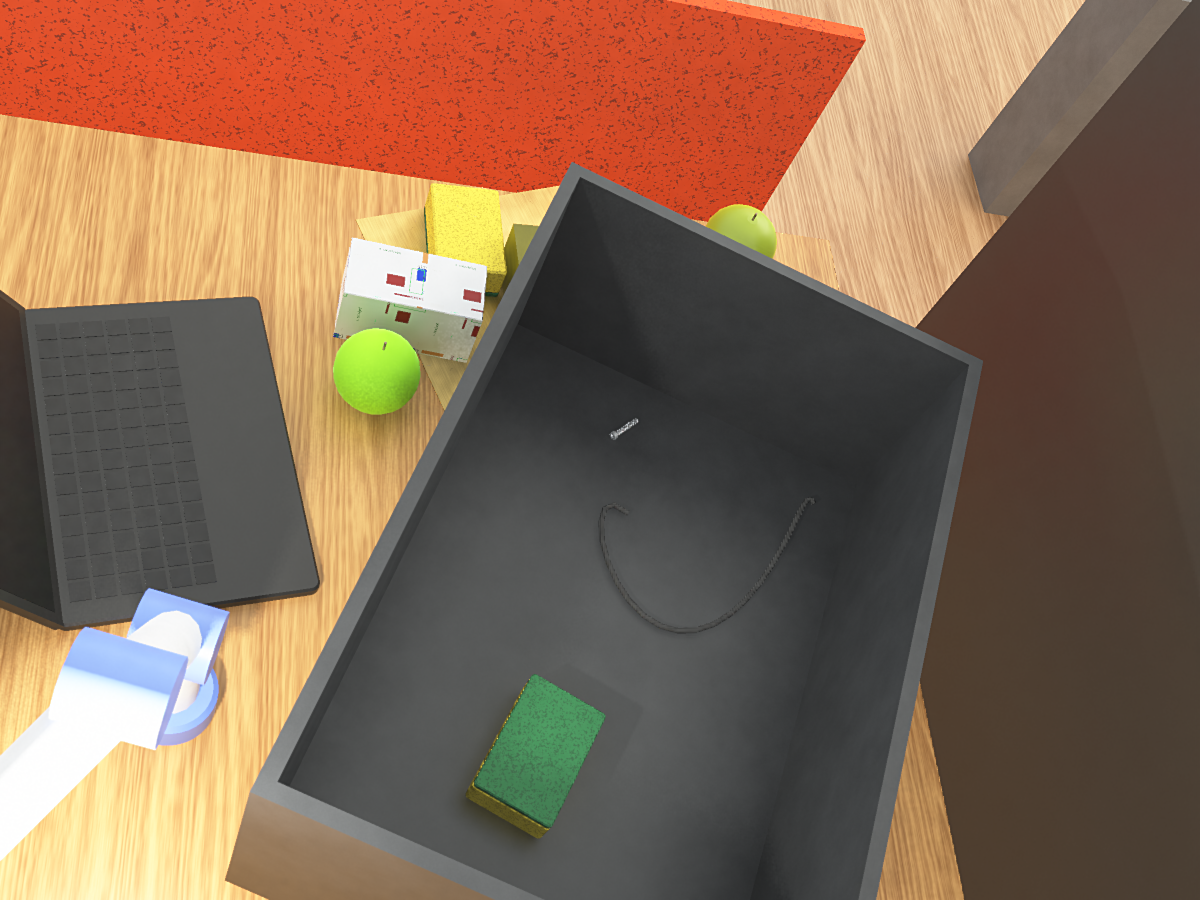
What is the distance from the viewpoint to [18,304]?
1.14 metres

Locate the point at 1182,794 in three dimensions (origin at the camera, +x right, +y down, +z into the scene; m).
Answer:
(0.517, 0.306, 1.183)

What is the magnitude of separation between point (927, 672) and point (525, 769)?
28.09 inches

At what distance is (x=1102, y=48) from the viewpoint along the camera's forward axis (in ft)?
7.66

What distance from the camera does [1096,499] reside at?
133.1 centimetres

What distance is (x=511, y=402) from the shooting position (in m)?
1.26

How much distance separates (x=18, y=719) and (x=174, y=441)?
10.23 inches

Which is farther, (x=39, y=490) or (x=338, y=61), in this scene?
(x=338, y=61)

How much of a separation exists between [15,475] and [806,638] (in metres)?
0.69

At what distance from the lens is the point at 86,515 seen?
107.4cm

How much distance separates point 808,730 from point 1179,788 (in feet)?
1.14

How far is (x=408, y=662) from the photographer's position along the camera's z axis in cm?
110.1

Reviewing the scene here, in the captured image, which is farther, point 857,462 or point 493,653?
point 857,462

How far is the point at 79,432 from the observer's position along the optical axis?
3.638ft

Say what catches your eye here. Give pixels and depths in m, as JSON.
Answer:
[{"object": "sponge", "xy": [467, 229], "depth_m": 1.310}, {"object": "laptop", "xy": [144, 461], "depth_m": 1.112}]

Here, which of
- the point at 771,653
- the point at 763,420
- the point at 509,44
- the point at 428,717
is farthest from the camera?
the point at 509,44

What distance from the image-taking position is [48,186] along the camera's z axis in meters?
1.24

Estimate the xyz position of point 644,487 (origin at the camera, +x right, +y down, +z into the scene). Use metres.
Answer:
(0.042, 0.035, 1.261)
